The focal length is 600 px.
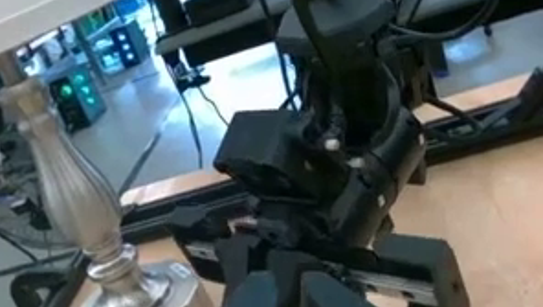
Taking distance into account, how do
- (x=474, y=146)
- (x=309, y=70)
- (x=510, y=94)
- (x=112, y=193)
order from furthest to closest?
(x=510, y=94) → (x=474, y=146) → (x=112, y=193) → (x=309, y=70)

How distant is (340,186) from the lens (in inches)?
12.76

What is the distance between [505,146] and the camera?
0.627 meters

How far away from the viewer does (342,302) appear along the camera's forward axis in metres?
0.090

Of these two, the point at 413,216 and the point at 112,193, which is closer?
the point at 112,193

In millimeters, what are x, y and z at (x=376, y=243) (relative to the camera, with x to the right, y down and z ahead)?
(49, 43, 284)

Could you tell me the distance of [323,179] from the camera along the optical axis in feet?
1.029

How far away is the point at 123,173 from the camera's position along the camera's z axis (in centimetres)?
348.6

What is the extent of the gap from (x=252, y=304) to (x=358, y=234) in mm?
241

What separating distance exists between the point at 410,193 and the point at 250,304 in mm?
536

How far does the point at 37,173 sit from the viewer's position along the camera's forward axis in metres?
0.462

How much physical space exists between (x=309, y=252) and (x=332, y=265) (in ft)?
0.056

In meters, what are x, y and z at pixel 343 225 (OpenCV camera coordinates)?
(0.038, 0.038, 0.318)

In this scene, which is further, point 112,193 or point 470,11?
point 470,11

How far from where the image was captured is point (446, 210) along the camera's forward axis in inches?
21.88

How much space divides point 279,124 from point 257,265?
7.9cm

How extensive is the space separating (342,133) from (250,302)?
0.825ft

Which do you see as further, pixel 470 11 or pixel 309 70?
pixel 470 11

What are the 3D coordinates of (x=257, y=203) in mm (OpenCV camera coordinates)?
(-8, 29, 340)

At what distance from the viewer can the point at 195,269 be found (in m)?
0.392

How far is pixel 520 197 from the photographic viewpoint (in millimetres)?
536

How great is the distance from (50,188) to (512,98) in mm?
499

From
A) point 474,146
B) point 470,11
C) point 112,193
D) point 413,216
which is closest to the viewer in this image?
point 112,193
